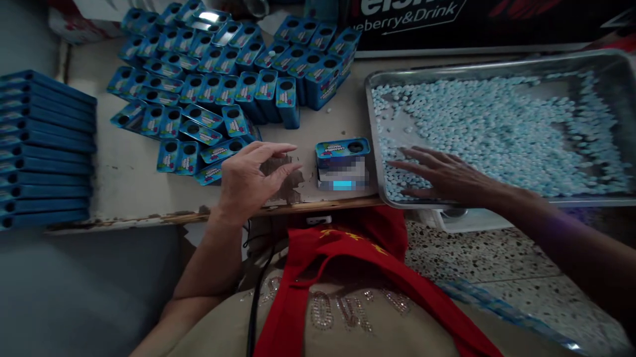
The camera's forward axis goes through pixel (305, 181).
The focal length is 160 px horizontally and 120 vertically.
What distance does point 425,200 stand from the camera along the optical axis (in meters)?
0.316

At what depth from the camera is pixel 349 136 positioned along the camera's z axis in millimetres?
366

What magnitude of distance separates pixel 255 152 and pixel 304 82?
244mm

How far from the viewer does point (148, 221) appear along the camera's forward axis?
36.2 centimetres

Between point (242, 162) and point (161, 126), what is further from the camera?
point (161, 126)

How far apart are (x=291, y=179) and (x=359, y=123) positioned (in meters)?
0.237

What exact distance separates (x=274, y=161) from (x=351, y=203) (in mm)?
210

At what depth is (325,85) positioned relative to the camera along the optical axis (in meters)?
0.305

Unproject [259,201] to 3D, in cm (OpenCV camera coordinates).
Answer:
(-5.6, 3.3, 19.5)

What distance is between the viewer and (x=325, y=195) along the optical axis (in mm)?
345

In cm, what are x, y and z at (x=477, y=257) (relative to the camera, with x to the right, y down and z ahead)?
(108.6, 64.1, 99.8)

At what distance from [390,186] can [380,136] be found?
0.146m

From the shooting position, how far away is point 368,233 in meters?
0.389

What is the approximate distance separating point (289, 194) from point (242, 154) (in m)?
0.190

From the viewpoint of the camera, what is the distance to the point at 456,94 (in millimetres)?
357

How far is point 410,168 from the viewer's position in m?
0.287

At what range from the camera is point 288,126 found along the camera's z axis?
1.196ft

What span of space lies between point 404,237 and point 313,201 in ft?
0.915

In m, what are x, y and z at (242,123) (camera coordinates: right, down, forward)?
(-0.112, -0.135, 0.284)
